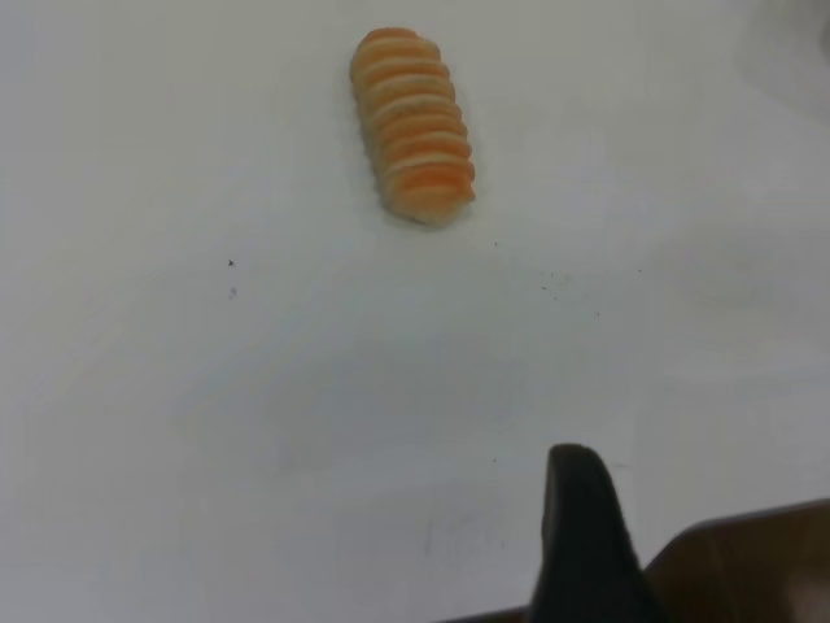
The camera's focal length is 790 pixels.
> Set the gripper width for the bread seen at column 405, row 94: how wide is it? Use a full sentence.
Side to side, the width of the bread seen at column 405, row 94 is about 2.4 inches.
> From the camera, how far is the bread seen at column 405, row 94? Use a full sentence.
The distance between the lens and the bread seen at column 405, row 94 is 18.3 inches.
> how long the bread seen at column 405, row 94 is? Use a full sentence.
The maximum extent of the bread seen at column 405, row 94 is roughly 5.0 inches.
